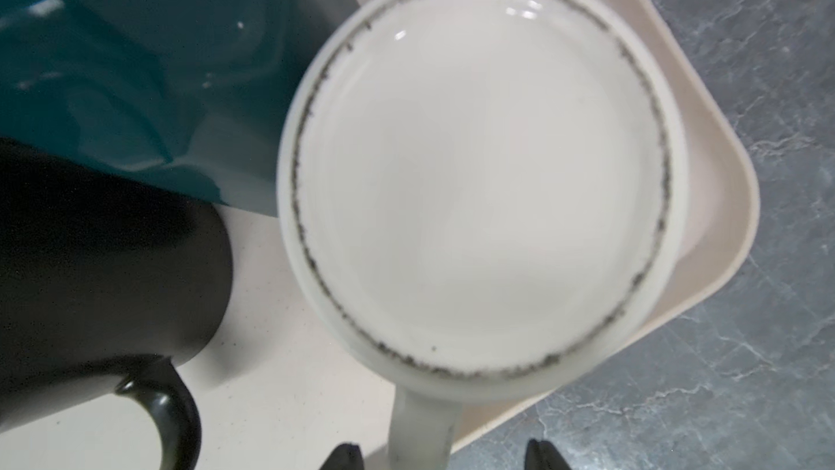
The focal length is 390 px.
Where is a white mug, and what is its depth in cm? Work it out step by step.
Position in the image: (482, 178)
Edge pixels: (303, 291), (675, 103)
Span in the image = sqrt((675 - 303)^2 + (291 - 103)^2) = 417 px
True span ≈ 7.3 cm
Distance = focal length * true span / span in the image = 390 * 7.3 / 417 = 6.8 cm
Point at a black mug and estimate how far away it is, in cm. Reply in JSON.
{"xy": [67, 269], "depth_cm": 9.7}
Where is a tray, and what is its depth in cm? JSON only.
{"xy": [287, 399], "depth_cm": 15.9}
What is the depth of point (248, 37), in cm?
7.4
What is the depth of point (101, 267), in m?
0.106
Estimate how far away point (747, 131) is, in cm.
14.6
